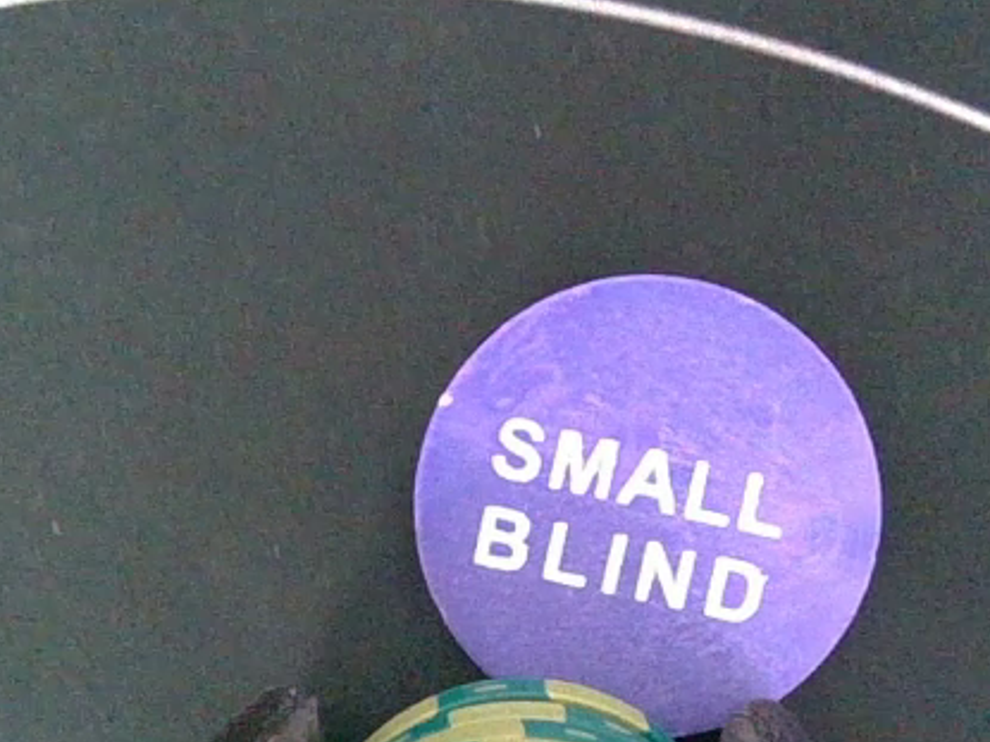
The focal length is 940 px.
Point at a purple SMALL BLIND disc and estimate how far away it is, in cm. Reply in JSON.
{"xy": [650, 483], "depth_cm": 9.3}
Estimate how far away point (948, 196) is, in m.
0.097
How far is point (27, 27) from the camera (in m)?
0.102
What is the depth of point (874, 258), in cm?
9.7
